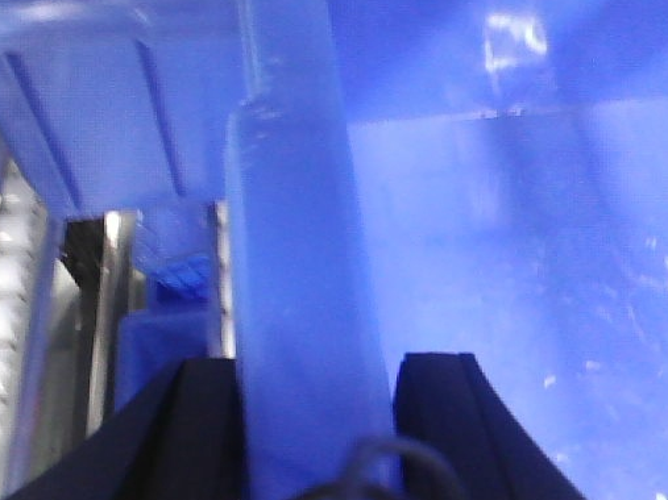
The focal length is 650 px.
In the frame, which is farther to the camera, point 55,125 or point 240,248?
point 55,125

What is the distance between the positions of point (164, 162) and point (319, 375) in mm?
316

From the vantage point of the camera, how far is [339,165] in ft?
0.408

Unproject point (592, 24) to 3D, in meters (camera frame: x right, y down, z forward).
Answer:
(0.110, -0.096, 0.276)

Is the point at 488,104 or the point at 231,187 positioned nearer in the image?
the point at 231,187

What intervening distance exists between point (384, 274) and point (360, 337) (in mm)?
211

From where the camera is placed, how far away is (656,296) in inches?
12.00

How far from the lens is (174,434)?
92 mm

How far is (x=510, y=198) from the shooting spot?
1.033 ft

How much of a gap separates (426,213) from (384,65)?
73 millimetres

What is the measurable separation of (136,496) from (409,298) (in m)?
0.232

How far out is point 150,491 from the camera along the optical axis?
3.20 inches

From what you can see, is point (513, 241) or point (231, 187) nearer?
point (231, 187)

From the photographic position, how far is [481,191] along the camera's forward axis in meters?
0.315

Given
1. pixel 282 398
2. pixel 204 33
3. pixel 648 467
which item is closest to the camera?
pixel 282 398

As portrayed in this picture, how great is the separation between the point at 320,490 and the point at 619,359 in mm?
233

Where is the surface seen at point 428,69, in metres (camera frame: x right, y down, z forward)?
(0.042, -0.080, 0.283)

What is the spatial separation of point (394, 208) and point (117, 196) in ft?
0.665

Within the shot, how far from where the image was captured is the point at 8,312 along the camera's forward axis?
435mm

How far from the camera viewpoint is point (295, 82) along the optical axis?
0.449 feet

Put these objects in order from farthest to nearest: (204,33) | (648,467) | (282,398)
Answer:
(204,33) > (648,467) > (282,398)

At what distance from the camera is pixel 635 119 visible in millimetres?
333

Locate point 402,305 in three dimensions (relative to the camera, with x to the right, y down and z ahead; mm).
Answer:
(32, 26, 307)
